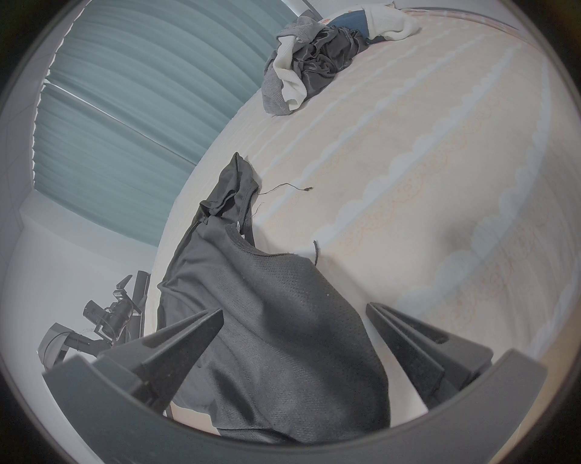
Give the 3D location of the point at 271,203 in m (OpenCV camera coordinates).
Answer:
(-0.022, -0.036, 0.189)

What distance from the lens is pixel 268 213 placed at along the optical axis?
18.6 cm

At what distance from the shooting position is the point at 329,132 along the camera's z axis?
0.552ft

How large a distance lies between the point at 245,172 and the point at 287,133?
0.317 feet

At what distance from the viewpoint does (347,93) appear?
0.175m

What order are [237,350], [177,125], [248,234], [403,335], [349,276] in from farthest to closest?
[177,125] → [248,234] → [237,350] → [349,276] → [403,335]

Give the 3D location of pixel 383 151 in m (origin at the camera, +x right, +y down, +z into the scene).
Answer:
(0.081, -0.070, 0.113)

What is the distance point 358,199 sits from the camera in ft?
0.382

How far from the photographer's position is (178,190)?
5.216 ft

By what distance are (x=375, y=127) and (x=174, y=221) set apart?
3.166 ft

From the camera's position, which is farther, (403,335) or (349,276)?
(349,276)

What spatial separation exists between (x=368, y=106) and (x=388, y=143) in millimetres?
76

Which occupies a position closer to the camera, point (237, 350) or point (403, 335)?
point (403, 335)

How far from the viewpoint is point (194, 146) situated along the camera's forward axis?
4.283 ft

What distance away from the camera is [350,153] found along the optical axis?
13.7 centimetres

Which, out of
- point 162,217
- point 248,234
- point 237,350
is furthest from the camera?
point 162,217

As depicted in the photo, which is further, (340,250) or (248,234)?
(248,234)

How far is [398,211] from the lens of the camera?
0.303 ft

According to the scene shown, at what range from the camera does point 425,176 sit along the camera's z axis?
0.279 ft

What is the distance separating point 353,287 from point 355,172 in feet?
0.314

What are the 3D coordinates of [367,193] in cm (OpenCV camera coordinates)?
(6.0, -3.0, 11.3)

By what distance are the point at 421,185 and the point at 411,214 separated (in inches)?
0.94

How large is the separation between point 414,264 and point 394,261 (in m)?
0.012
